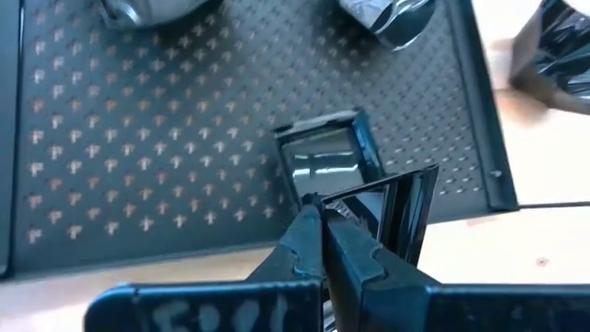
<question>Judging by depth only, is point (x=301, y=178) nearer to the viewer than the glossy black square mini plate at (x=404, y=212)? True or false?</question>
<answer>false</answer>
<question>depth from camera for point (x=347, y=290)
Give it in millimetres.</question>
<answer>about 72 millimetres</answer>
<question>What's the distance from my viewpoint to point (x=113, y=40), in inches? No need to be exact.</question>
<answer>about 6 inches</answer>
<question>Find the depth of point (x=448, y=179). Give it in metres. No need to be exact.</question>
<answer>about 0.21 metres</answer>
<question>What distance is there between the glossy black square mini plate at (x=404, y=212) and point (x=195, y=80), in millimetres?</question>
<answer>about 134 millimetres</answer>
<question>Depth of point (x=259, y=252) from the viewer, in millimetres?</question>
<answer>about 167 millimetres</answer>
